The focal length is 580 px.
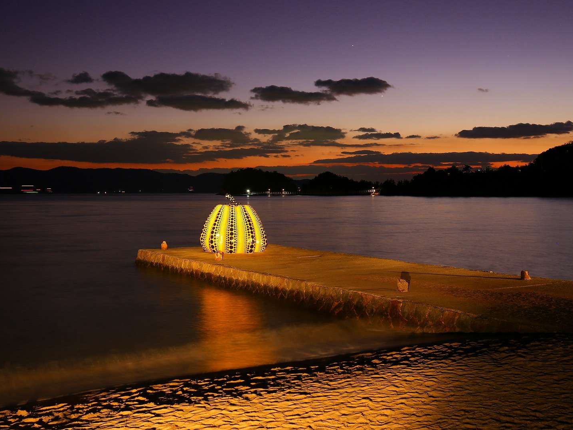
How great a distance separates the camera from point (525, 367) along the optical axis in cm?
668

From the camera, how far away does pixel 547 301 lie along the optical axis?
955 centimetres

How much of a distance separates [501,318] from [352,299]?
2866mm

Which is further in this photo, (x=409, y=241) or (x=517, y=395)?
(x=409, y=241)

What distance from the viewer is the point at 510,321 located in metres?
8.19

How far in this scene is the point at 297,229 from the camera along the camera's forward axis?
42704mm

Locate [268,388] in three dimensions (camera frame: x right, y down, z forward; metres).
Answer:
(-0.22, 2.10, 7.03)

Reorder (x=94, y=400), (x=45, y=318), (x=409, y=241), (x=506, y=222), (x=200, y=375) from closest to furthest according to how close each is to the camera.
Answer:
(x=94, y=400), (x=200, y=375), (x=45, y=318), (x=409, y=241), (x=506, y=222)

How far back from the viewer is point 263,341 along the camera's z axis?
1010cm

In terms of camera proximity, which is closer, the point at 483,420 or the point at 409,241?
the point at 483,420

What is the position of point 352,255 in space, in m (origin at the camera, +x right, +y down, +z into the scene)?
(1.79, 1.10, 15.85)

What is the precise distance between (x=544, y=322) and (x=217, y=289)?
806 cm

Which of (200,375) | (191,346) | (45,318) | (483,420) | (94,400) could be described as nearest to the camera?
(483,420)

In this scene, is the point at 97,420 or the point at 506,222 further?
the point at 506,222

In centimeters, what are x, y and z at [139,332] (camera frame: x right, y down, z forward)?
(-282, 225, 1112)

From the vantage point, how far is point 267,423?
5.62 m

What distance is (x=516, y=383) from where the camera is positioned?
20.4 feet

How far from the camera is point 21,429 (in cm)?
607

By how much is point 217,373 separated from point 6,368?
11.0 feet

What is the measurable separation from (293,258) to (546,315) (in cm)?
796

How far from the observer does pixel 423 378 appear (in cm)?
668

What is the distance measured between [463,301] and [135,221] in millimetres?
45817

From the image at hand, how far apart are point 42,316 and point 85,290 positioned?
3286mm
